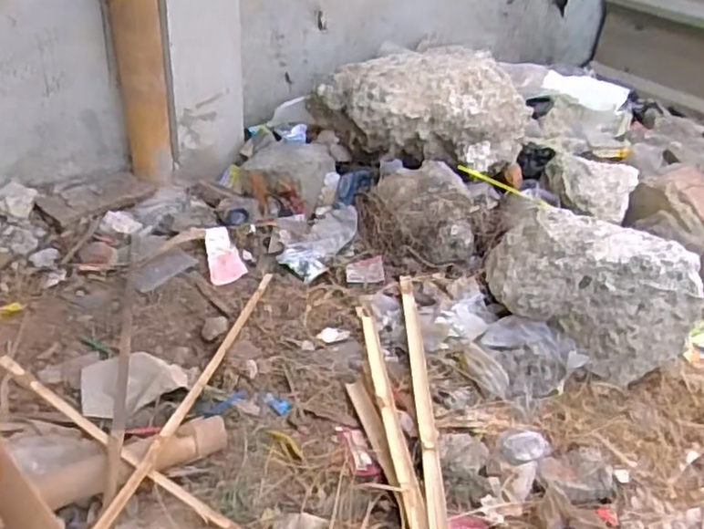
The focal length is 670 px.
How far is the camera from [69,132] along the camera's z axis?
1.374 m

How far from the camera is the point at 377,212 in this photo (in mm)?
1345

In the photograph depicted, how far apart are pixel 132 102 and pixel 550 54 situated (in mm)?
1276

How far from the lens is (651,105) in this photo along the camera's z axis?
1891mm

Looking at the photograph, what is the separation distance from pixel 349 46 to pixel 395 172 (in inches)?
17.73

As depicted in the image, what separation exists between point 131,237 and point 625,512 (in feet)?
3.219

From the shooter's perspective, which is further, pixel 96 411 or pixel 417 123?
pixel 417 123

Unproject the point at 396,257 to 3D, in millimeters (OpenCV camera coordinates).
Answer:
(86, -13, 1303)

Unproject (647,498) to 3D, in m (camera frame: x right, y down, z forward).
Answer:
(0.431, 0.340, 0.976)

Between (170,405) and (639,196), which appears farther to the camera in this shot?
(639,196)

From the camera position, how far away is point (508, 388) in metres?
1.091

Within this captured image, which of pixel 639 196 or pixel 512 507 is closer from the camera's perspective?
pixel 512 507

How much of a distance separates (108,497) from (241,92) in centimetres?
93.1

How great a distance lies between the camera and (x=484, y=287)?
126.1 centimetres

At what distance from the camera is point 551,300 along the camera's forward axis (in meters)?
1.126

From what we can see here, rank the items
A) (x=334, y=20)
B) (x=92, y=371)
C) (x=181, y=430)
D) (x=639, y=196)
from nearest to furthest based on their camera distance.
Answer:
(x=181, y=430) < (x=92, y=371) < (x=639, y=196) < (x=334, y=20)

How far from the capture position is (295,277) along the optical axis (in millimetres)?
1280

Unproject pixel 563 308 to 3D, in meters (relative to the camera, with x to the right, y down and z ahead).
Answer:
(0.353, 0.074, 1.122)

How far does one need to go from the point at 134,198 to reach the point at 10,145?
0.818 ft

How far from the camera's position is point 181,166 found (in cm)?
148.8

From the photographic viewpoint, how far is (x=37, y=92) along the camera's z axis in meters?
1.293

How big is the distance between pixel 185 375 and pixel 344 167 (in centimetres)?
64.4

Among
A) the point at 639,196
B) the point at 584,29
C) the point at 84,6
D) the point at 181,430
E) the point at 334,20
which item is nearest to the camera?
the point at 181,430
